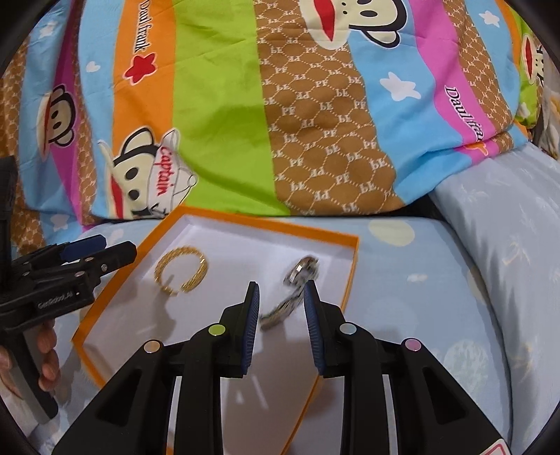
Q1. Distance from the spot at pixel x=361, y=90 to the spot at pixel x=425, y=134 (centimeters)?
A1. 10.6cm

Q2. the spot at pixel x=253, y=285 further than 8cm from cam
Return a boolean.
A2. True

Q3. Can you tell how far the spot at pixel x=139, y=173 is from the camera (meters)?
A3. 0.290m

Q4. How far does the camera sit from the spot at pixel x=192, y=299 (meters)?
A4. 0.179m

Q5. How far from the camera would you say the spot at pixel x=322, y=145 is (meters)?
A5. 0.260m

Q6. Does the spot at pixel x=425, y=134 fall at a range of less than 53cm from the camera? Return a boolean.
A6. True

